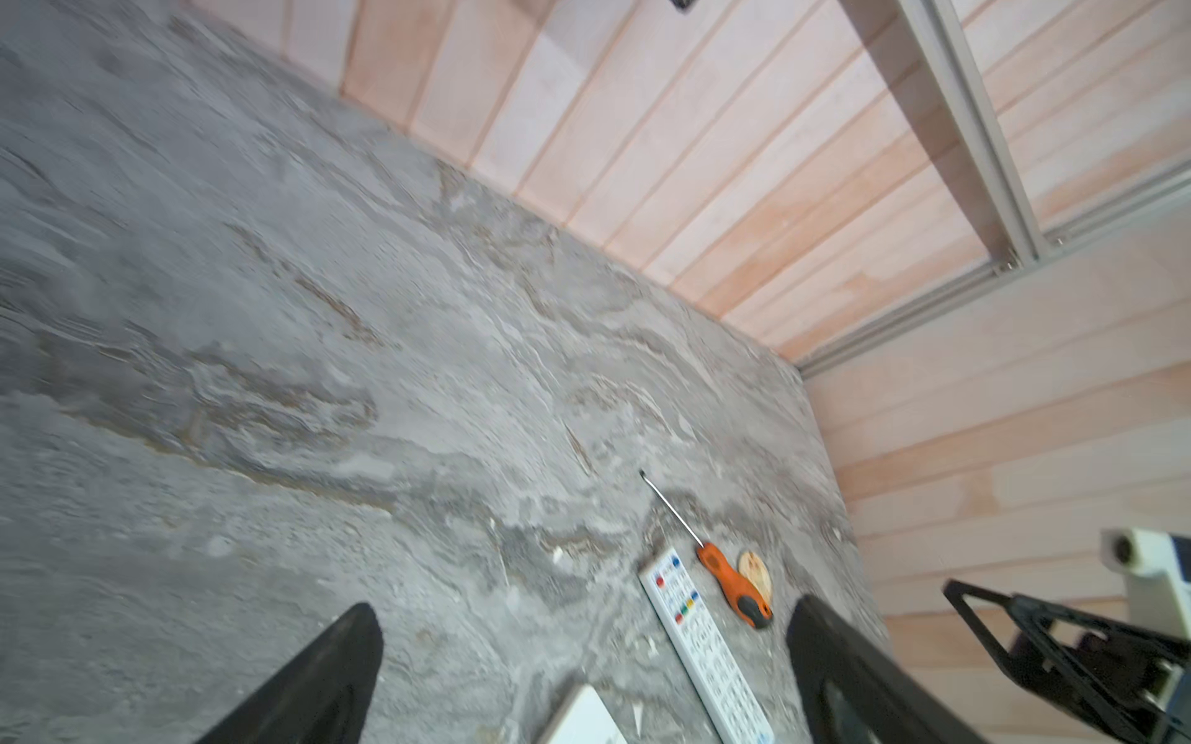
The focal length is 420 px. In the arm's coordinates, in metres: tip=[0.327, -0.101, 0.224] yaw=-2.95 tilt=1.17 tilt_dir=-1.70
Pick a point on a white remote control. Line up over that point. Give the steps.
White remote control: at (738, 717)
Spot straight below the gripper: (353, 665)
Gap right in the image ~ 0.317 m
Gap up in the image ~ -0.031 m
Image right, in the arm's axes = (cos(yaw), sin(yaw)) = (cos(-2.95), sin(-2.95)) = (-0.982, -0.190)
Image up, in the arm's axes = (-sin(yaw), cos(yaw)) = (0.190, -0.982)
Move = gap right * image right + gap up * image up = 0.317 * (-0.982, -0.190) + (-0.031) * (0.190, -0.982) = (-0.317, -0.030) m
Goal = tip + move = (0.327, -0.101) + (-0.317, -0.030) = (0.010, -0.131) m
Length of the move = sqrt((-0.317)**2 + (-0.030)**2) = 0.318 m
Lined up already (within 0.02 m)? 0.318 >= 0.02, so no
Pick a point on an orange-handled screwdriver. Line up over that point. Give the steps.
Orange-handled screwdriver: at (742, 595)
Spot straight below the gripper: (353, 665)
Gap right in the image ~ 0.351 m
Gap up in the image ~ 0.062 m
Image right, in the arm's axes = (cos(yaw), sin(yaw)) = (cos(-2.95), sin(-2.95)) = (-0.982, -0.190)
Image up, in the arm's axes = (-sin(yaw), cos(yaw)) = (0.190, -0.982)
Move = gap right * image right + gap up * image up = 0.351 * (-0.982, -0.190) + 0.062 * (0.190, -0.982) = (-0.333, -0.128) m
Goal = tip + move = (0.327, -0.101) + (-0.333, -0.128) = (-0.006, -0.229) m
Length of the move = sqrt((-0.333)**2 + (-0.128)**2) = 0.357 m
Lined up already (within 0.02 m)? 0.357 >= 0.02, so no
